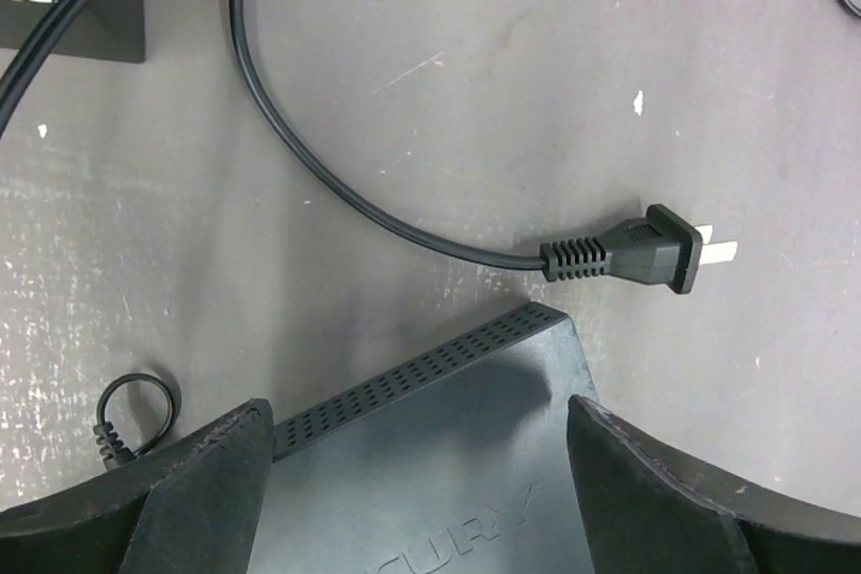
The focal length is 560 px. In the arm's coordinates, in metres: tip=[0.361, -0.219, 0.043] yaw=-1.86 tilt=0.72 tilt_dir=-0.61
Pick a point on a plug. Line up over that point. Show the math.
Plug: at (657, 248)
Spot straight below the gripper: (418, 412)
Gap right in the picture ≈ 0.071 m
Gap up in the picture ≈ 0.042 m
Picture right, in the arm's axes = (cos(yaw), sin(yaw)) = (cos(-1.86), sin(-1.86)) = (-0.285, -0.958)
Picture up, in the arm's axes = (-sin(yaw), cos(yaw)) = (0.958, -0.285)
Move = gap right × picture right + gap up × picture up = 0.071 × (-0.285, -0.958) + 0.042 × (0.958, -0.285) = (0.020, -0.080) m
Target = tip + move = (0.361, -0.219) + (0.020, -0.080) = (0.381, -0.299) m
Distance to move = √(0.020² + (-0.080)²) = 0.082 m
Already lined up (within 0.02 m)? 0.082 ≥ 0.02, so no
